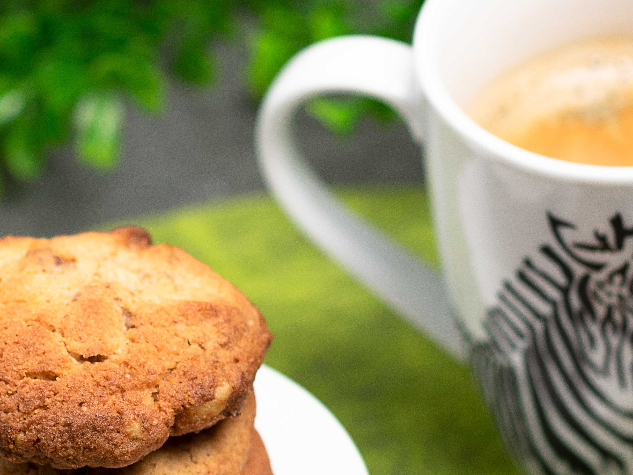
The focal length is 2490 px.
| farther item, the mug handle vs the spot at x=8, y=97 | spot at x=8, y=97 |
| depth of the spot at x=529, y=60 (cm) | 51.6 |
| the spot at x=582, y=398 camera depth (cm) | 50.4 |
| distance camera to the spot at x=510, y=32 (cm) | 50.9 |
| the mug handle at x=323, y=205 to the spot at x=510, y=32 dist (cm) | 6.1 |
